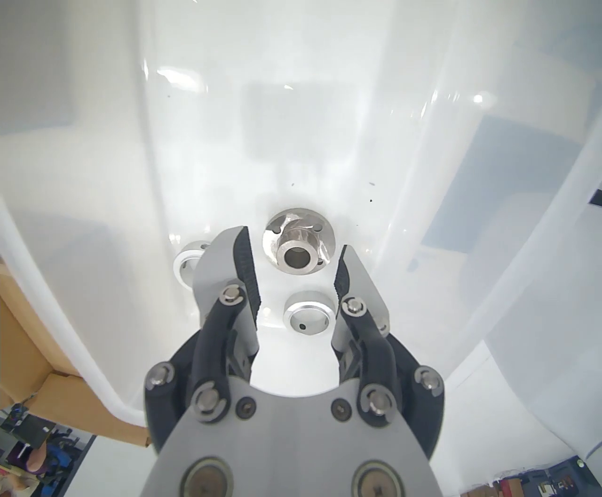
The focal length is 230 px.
Let's figure out how wide the hub seen at <301, 235> is. I need it in millimetres. Leave out the unit.
=> 54
